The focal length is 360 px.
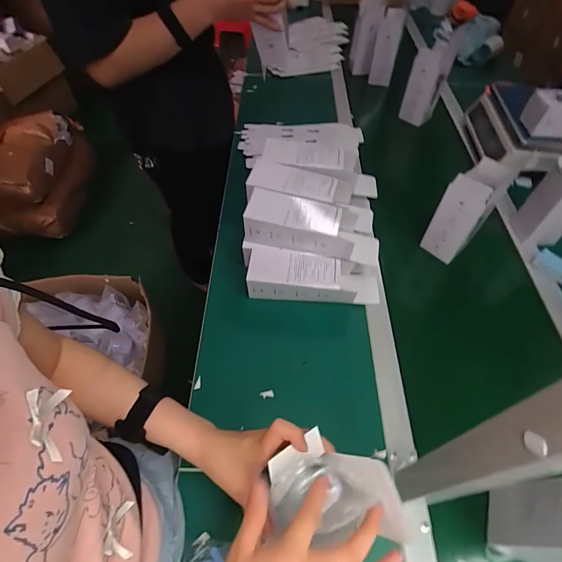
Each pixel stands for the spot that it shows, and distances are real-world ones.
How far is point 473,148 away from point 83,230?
66.98 inches

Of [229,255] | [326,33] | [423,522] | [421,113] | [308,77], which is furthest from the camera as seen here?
[326,33]

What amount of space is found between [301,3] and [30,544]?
1.83m

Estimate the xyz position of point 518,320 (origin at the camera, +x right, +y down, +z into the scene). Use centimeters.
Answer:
(61.6, 10.3, 92.7)

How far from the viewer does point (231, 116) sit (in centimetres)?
99.9

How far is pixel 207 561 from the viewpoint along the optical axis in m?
0.43

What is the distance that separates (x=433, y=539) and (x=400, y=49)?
127.5 cm

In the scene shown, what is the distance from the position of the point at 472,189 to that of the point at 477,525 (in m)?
0.49

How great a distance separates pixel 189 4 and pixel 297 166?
0.35 meters

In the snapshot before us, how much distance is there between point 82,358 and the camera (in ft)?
1.27

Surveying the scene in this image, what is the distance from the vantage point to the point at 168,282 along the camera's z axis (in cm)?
185.6

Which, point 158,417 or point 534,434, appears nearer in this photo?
point 534,434

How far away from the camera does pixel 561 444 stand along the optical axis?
8.56 inches

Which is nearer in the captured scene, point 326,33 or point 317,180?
point 317,180

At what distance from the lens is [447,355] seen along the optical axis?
1087 mm

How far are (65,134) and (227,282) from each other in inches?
62.21

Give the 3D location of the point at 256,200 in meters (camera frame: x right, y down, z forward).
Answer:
(-0.042, -0.141, 0.624)

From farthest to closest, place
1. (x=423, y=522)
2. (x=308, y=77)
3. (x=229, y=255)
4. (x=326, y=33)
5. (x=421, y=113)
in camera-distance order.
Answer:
(x=326, y=33), (x=308, y=77), (x=421, y=113), (x=229, y=255), (x=423, y=522)

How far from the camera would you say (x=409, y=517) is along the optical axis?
0.47m

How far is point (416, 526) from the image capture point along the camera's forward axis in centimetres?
46.8

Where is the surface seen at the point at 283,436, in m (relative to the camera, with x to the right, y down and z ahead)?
(0.003, 0.147, 0.338)

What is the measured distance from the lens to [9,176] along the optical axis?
1.59 metres

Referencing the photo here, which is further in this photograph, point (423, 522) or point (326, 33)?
point (326, 33)
